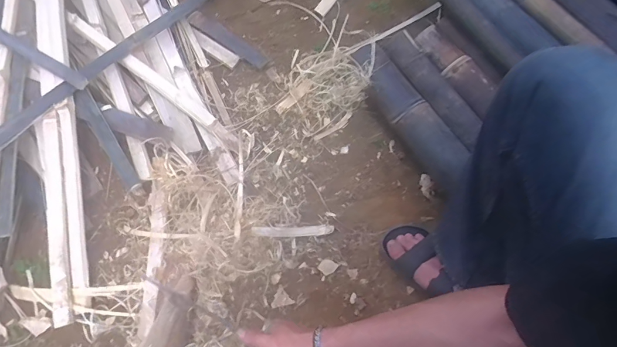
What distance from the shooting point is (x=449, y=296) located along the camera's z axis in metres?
0.459

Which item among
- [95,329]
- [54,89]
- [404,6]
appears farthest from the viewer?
[404,6]

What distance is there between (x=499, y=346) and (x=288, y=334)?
25.6cm

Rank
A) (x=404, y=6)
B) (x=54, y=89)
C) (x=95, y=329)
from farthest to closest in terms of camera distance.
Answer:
(x=404, y=6) → (x=54, y=89) → (x=95, y=329)

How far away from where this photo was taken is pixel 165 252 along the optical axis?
77.2 centimetres

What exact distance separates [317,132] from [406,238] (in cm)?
30.2

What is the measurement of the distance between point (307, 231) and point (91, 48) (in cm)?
66.2

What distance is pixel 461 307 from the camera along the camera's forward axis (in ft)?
1.449

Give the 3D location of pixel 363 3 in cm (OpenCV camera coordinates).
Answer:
(14.0, -43.5, 99.5)

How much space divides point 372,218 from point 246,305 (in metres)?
0.306

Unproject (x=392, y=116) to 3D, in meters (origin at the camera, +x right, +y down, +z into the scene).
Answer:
(0.177, -0.119, 0.819)

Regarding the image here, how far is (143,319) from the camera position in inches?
28.96

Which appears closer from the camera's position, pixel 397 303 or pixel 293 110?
pixel 397 303

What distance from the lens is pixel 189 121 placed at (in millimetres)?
866

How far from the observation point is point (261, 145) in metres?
0.875

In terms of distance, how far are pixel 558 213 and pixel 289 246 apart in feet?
1.583

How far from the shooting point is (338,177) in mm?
845

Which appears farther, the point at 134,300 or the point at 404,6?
the point at 404,6

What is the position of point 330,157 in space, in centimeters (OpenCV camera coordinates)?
(4.8, -3.5, 85.7)

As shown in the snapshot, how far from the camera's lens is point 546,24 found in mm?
736

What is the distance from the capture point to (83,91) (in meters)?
0.815

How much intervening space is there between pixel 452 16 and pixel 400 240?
507 mm

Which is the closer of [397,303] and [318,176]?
[397,303]
